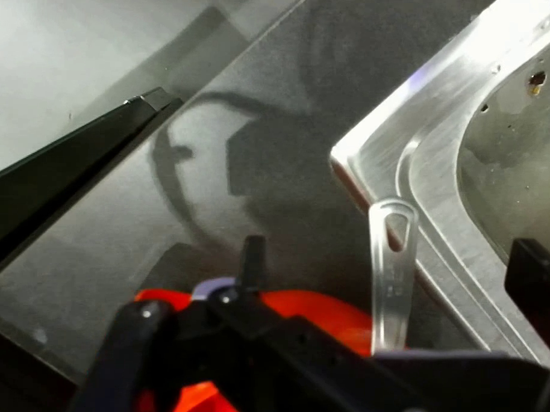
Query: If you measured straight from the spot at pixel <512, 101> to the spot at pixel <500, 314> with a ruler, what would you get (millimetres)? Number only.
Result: 185
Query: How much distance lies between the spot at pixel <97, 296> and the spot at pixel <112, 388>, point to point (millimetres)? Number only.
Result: 166
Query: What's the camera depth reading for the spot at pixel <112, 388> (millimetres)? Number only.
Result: 85
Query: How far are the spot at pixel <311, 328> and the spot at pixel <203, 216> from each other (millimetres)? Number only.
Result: 141
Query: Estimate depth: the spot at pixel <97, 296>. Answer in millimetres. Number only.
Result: 238
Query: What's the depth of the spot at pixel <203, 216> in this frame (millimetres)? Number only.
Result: 226
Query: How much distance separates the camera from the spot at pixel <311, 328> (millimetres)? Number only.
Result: 94
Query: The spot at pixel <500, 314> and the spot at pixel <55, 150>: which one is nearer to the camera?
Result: spot at pixel <500, 314>
